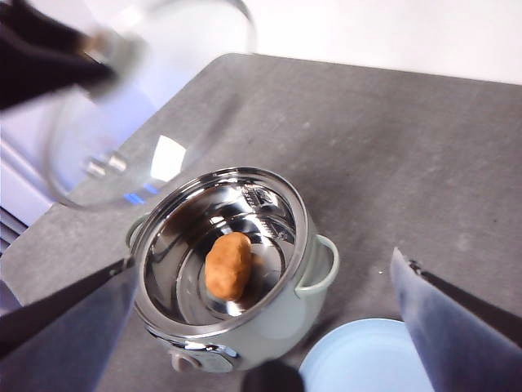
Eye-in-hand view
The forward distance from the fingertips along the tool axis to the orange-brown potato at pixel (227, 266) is 28.0cm.
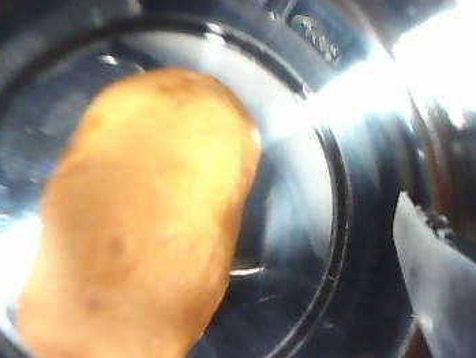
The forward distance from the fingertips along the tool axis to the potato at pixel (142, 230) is 1.9cm.
